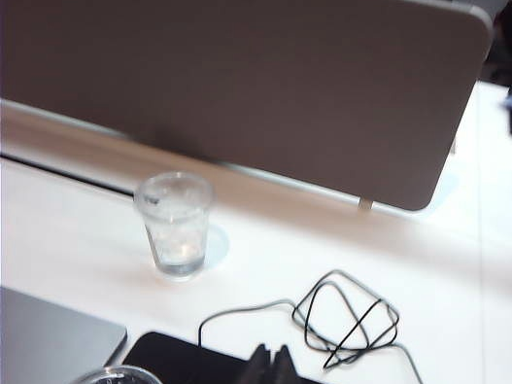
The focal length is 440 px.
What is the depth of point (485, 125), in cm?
109.0
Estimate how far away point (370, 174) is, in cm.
72.4
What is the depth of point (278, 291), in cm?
60.8
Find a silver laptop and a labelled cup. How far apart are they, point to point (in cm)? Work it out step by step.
Silver laptop: at (52, 343), depth: about 48.5 cm
Labelled cup: at (173, 202), depth: about 54.4 cm
Gap in the image plane: about 19.0 cm
Depth gap = 54.4 - 48.5 = 5.9 cm
Total distance = sqrt(gap in the image plane^2 + depth gap^2) = sqrt(19.0^2 + 5.9^2) = 19.9 cm
